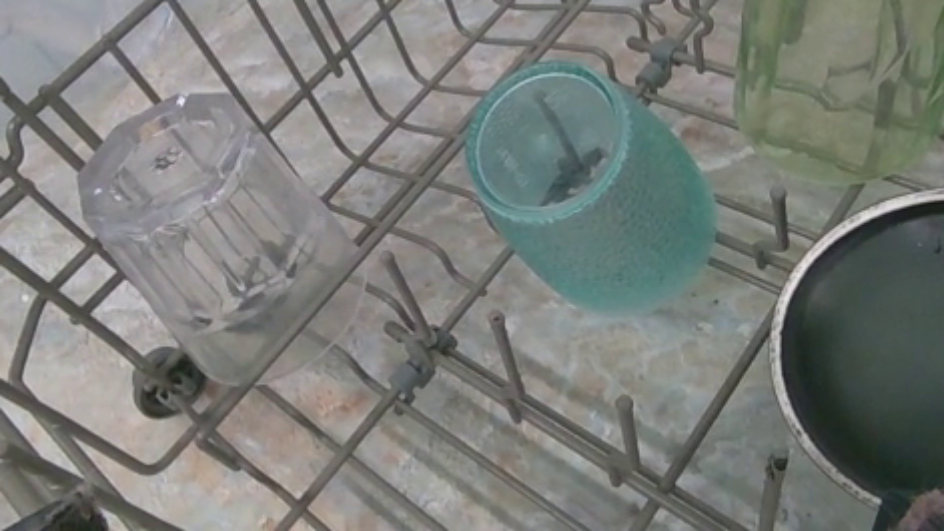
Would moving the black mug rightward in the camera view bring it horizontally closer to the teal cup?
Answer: no
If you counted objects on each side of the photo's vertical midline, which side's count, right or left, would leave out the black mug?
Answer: left
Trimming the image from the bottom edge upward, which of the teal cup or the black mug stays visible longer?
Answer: the teal cup
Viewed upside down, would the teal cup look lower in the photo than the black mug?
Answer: yes
